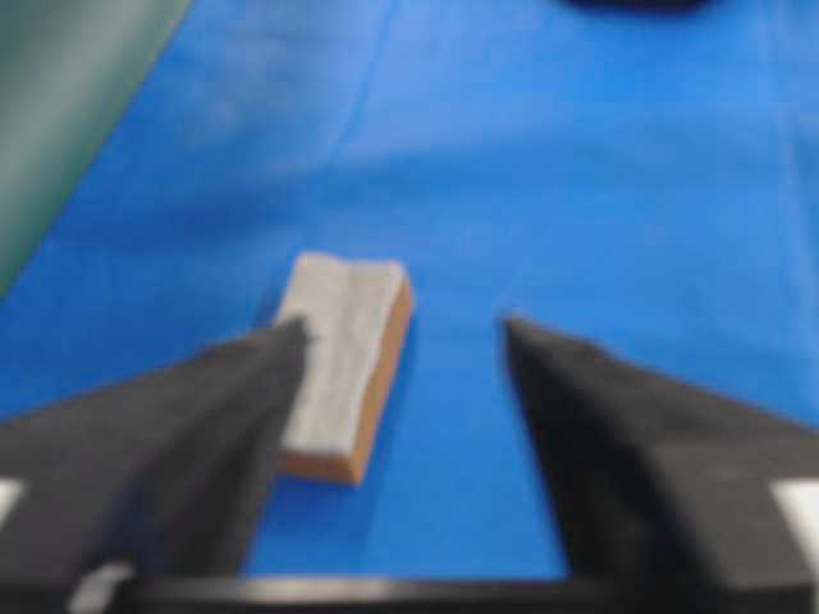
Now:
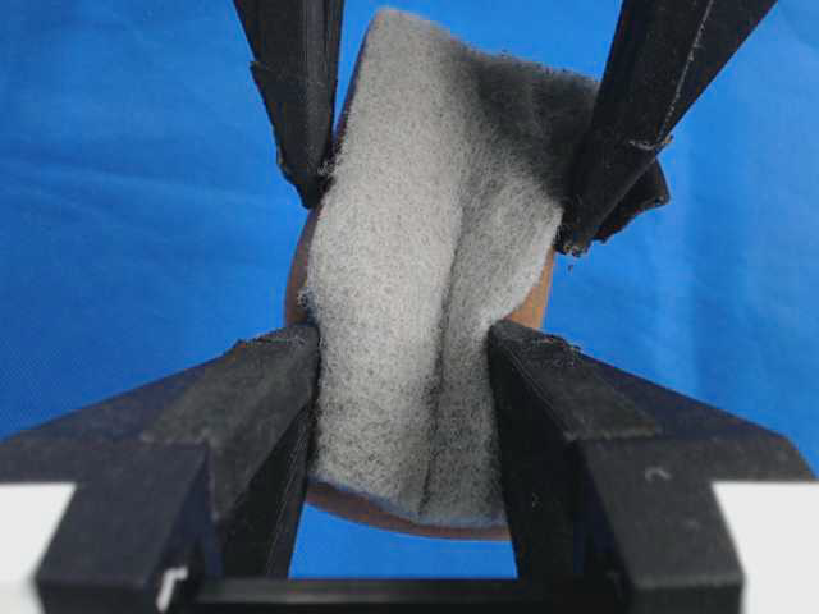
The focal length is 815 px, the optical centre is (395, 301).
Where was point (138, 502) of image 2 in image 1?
on the gripper
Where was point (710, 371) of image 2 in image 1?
out of view
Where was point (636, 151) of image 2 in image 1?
moved
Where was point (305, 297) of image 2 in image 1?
moved
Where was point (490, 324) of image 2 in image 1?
moved
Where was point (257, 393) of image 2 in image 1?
on the gripper
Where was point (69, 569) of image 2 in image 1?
on the gripper
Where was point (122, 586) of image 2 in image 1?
on the gripper
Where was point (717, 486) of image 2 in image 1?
on the gripper
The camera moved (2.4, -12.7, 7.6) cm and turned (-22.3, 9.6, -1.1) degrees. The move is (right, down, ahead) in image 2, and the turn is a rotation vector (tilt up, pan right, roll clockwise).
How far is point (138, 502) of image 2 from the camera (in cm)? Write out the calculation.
Match in image 1: it moves with the camera, so can't triangulate
Depth by eye ≈ 7.5 cm
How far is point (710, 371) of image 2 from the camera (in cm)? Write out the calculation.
Match in image 1: out of view, so can't triangulate
Depth by eye ≈ 29.8 cm
